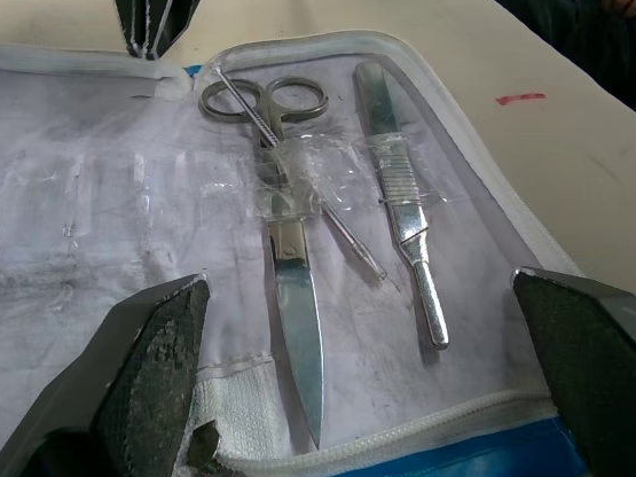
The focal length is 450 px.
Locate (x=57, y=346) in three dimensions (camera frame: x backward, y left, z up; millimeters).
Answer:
(-92, 53, -22)

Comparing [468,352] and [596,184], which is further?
[596,184]

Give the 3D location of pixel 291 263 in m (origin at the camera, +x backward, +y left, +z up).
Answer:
(-0.107, 0.006, -0.006)

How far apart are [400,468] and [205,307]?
0.050 meters

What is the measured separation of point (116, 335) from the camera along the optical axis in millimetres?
68

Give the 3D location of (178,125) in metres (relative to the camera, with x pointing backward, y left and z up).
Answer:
(-0.141, 0.044, 0.035)

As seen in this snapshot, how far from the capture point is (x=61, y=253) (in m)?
0.105

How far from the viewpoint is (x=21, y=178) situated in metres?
0.120

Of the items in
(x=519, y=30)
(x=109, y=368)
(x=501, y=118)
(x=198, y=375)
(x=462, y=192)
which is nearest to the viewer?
(x=109, y=368)

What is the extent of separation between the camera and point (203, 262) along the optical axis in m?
0.107

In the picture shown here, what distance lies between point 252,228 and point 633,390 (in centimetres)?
8.2

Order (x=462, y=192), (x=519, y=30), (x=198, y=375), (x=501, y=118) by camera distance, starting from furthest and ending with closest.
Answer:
1. (x=519, y=30)
2. (x=501, y=118)
3. (x=462, y=192)
4. (x=198, y=375)

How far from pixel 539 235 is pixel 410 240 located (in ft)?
0.110

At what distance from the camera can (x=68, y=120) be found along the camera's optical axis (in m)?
0.138

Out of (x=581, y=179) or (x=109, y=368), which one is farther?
(x=581, y=179)

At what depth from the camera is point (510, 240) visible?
0.113 metres

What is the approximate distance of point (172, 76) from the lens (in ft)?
0.535

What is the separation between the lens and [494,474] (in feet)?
0.263

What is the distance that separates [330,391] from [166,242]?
5.4 centimetres

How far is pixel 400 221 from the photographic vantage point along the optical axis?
0.379 ft

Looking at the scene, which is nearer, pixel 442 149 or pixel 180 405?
pixel 180 405

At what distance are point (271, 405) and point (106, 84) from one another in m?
0.126

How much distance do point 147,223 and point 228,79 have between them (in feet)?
0.235
